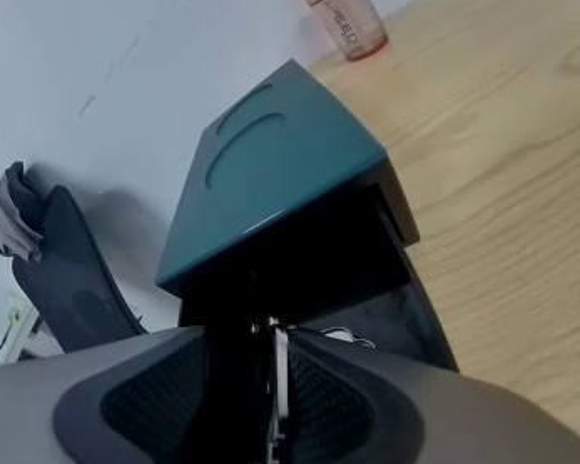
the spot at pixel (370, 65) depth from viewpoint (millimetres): 294
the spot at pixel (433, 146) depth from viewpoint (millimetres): 172
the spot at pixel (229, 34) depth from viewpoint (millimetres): 365
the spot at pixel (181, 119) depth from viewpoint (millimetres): 470
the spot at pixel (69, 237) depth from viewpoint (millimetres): 469
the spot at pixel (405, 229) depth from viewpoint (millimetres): 135
